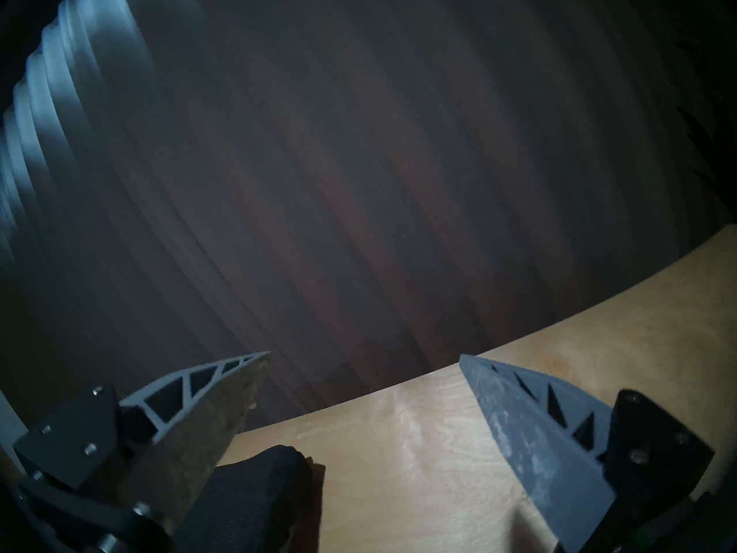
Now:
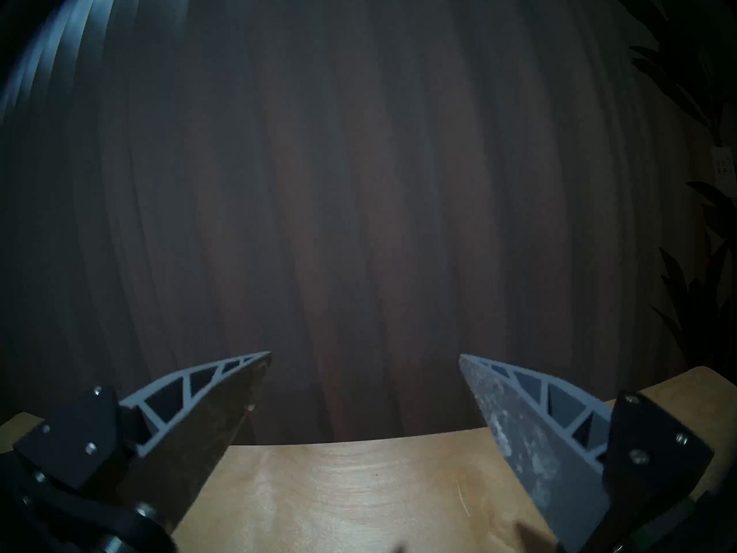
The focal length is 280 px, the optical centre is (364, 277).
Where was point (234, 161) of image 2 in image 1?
[260, 166]
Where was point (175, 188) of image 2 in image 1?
[220, 211]
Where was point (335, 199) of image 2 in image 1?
[361, 164]
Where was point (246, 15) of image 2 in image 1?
[206, 30]
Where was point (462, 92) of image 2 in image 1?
[441, 14]
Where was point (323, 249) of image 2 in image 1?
[368, 212]
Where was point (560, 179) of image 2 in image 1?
[566, 64]
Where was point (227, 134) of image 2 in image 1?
[243, 145]
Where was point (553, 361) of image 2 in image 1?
[614, 241]
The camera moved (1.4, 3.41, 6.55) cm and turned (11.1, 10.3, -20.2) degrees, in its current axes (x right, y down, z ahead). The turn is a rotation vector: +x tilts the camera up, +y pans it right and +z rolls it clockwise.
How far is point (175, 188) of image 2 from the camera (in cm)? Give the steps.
Same point in image 1: (220, 211)
Lens distortion: too large to triangulate
Estimated depth ≈ 77.4 cm
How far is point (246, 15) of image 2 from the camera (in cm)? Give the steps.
Same point in image 1: (206, 30)
Lens distortion: too large to triangulate
Estimated depth ≈ 66.6 cm
